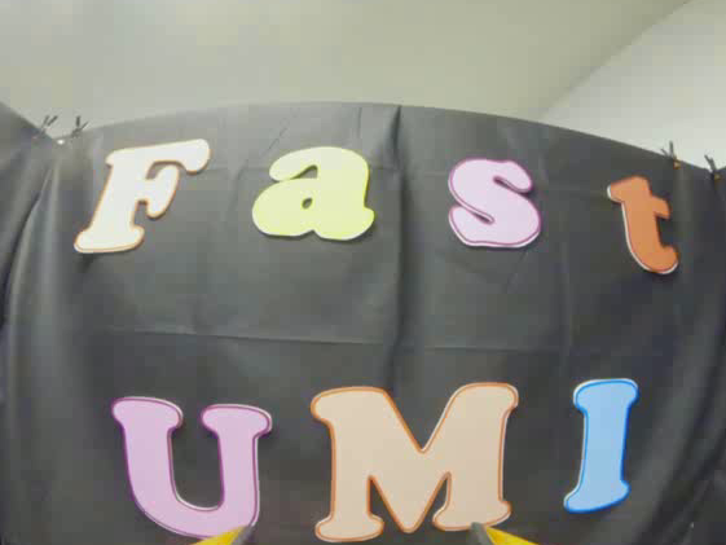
The distance between the lens and the spot at column 562, row 493 is 24.8 in.
Along the camera's viewing axis, the spot at column 436, row 56 is 83.6 in out.
The depth at the spot at column 434, row 469 is 24.8 in.
